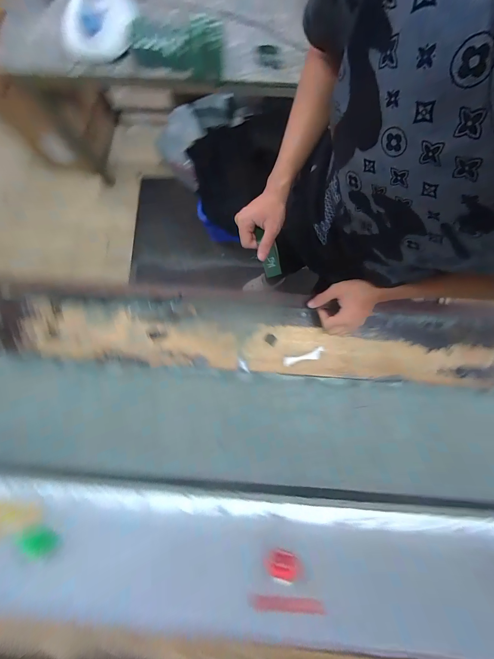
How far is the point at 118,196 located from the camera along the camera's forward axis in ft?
6.218

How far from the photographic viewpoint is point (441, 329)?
554 millimetres

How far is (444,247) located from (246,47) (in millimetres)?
1172

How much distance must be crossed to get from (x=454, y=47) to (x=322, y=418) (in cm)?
54.4

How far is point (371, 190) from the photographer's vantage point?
0.272 metres

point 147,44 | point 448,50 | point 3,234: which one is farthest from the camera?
point 3,234

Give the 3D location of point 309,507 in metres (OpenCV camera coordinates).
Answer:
(0.112, 0.308, 0.477)

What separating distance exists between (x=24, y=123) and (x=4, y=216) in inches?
26.59

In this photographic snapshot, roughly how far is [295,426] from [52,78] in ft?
4.754

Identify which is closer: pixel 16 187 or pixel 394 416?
pixel 394 416

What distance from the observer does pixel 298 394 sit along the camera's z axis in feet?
1.821

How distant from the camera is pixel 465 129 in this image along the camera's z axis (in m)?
0.168

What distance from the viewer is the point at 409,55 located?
0.163 metres

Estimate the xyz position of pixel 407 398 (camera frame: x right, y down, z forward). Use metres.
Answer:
(0.340, 0.142, 0.553)

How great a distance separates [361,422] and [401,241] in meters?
0.397

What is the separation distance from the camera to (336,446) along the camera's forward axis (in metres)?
0.555

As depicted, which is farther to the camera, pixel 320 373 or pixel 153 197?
pixel 153 197

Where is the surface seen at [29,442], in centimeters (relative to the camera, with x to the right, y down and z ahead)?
(-47.5, 24.3, 60.1)

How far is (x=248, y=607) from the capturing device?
0.313m

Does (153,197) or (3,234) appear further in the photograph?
(3,234)

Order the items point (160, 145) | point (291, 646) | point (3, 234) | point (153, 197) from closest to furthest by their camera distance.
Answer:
1. point (291, 646)
2. point (160, 145)
3. point (153, 197)
4. point (3, 234)

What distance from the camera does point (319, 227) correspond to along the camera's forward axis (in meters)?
0.435

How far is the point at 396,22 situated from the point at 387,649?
538 mm
